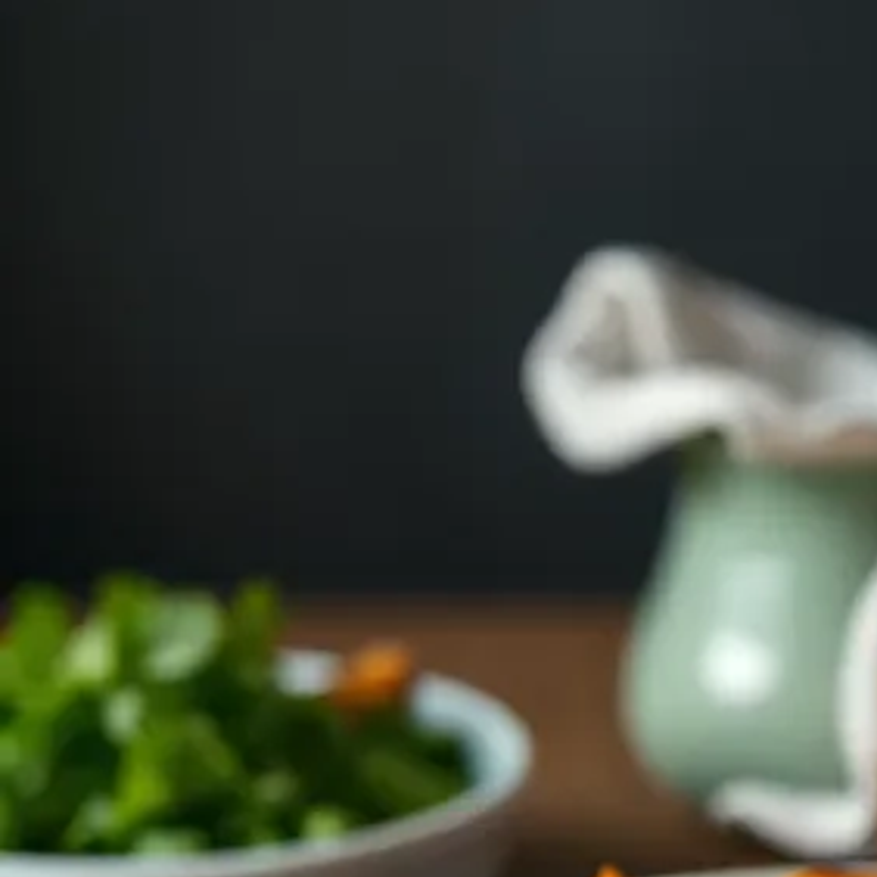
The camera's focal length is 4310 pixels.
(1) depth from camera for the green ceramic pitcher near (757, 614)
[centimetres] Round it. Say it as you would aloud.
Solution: One hundred thirty-three centimetres
